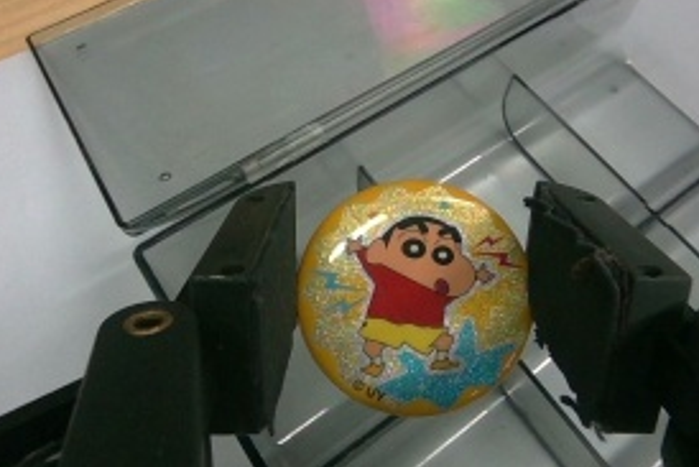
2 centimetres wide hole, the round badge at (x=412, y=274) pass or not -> no
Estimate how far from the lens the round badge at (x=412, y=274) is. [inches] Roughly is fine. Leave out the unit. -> 4
